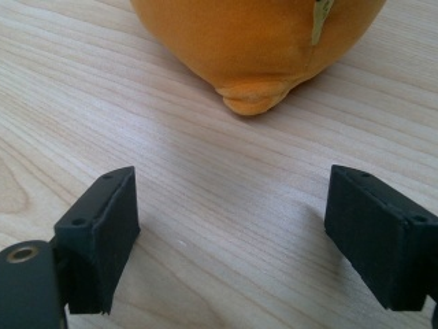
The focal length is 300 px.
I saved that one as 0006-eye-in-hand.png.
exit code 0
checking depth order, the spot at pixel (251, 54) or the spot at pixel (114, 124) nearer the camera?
spot at pixel (251, 54)

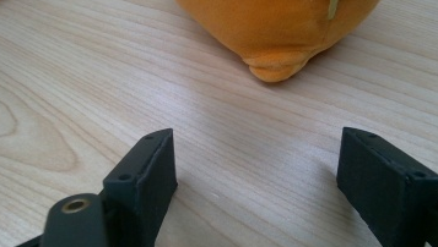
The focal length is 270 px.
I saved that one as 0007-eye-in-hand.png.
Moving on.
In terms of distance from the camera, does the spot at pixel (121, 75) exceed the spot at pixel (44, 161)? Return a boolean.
true

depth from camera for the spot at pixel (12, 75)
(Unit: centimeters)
14.5

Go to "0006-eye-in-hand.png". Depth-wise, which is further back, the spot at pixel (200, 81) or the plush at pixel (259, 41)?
spot at pixel (200, 81)

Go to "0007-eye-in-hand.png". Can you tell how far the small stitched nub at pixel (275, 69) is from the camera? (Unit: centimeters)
11.8

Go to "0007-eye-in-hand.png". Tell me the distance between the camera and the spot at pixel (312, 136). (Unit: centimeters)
11.8

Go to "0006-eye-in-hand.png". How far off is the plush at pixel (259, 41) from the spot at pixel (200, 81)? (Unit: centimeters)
5.3

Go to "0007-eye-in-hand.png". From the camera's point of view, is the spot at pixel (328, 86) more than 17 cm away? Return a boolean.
false

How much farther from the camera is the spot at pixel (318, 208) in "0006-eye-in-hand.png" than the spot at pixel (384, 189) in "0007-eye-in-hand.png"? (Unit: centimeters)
4.9

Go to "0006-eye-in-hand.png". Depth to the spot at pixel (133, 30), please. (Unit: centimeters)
16.3

